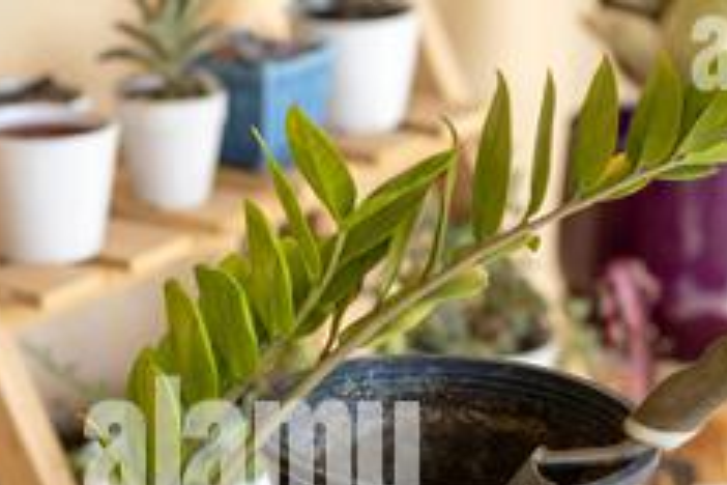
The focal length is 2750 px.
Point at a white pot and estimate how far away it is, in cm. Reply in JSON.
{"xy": [45, 181], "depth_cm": 165.3}
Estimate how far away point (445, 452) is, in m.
1.140
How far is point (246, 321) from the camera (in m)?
1.075
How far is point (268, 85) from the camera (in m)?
1.785
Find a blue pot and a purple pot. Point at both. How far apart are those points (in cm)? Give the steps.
Blue pot: at (271, 101), depth ≈ 179.5 cm
Purple pot: at (706, 240), depth ≈ 197.0 cm
Gap across the image ≈ 32.2 cm
Depth gap = 197.0 − 179.5 = 17.5 cm
Total distance = √(gap across the image² + depth gap²) = √(32.2² + 17.5²) = 36.6 cm
